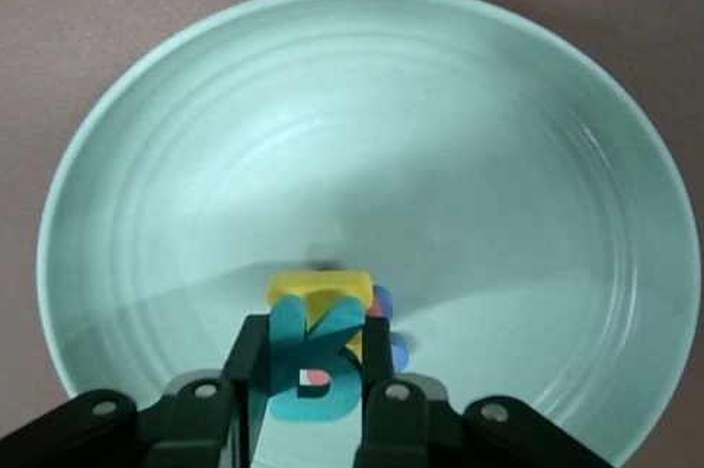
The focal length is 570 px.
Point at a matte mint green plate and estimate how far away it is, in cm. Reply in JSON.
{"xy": [409, 135], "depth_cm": 17.8}
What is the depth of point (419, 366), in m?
0.202
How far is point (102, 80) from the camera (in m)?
0.180
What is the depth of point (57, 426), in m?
0.103
